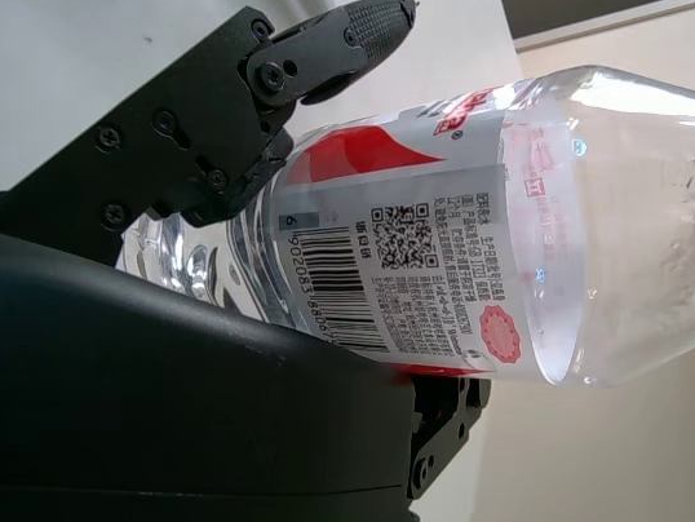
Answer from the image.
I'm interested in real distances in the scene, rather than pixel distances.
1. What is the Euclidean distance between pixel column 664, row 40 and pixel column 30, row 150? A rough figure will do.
87 cm
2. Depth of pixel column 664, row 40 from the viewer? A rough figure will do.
74 cm
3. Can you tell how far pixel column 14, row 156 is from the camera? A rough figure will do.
19 cm
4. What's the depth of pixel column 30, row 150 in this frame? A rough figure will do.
20 cm
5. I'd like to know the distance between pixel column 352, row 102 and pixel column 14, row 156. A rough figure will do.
23 cm
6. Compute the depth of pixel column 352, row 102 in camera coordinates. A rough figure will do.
37 cm
